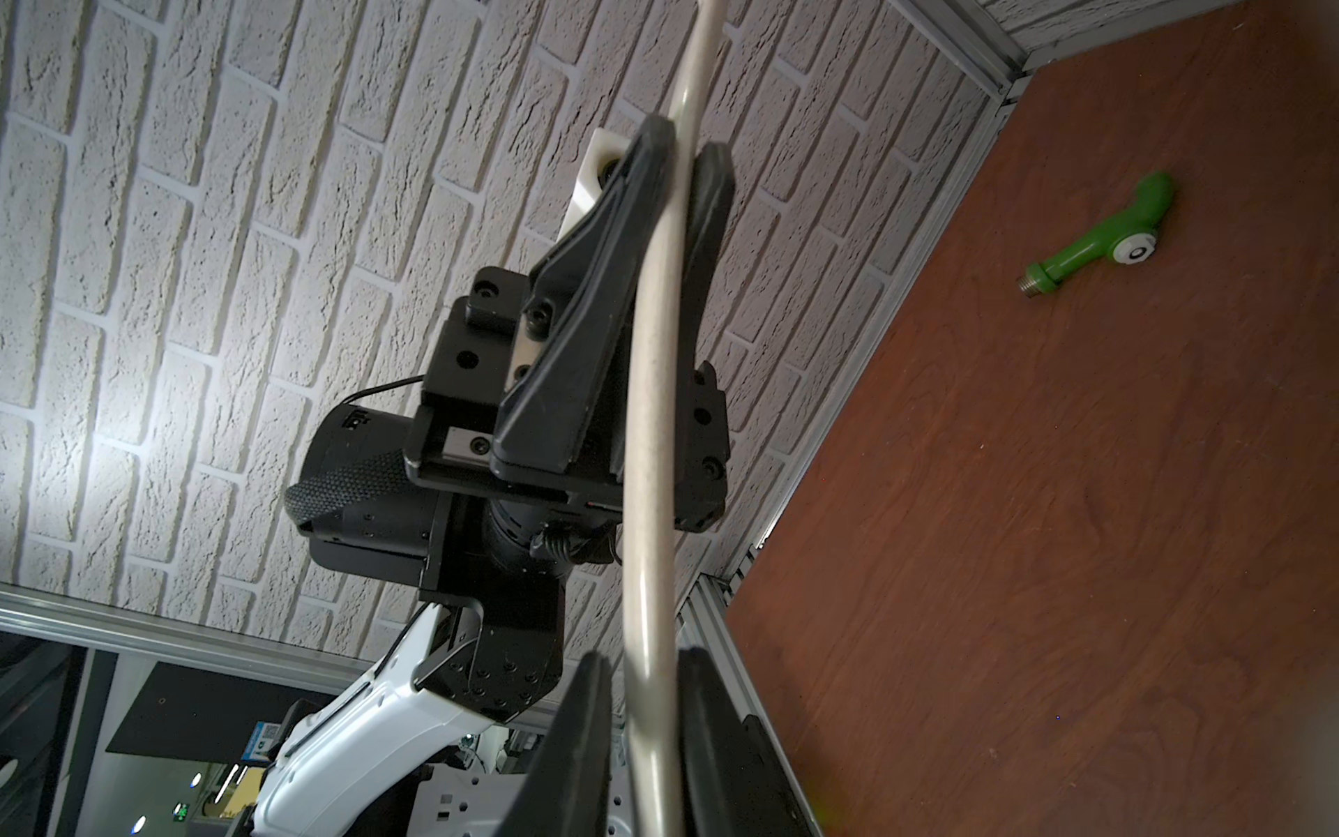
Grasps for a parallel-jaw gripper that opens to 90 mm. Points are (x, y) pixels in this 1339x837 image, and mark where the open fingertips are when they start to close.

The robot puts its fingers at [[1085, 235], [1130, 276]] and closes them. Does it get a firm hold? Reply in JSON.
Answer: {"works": true}

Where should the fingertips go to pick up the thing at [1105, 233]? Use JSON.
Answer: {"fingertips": [[1078, 234], [1181, 247]]}

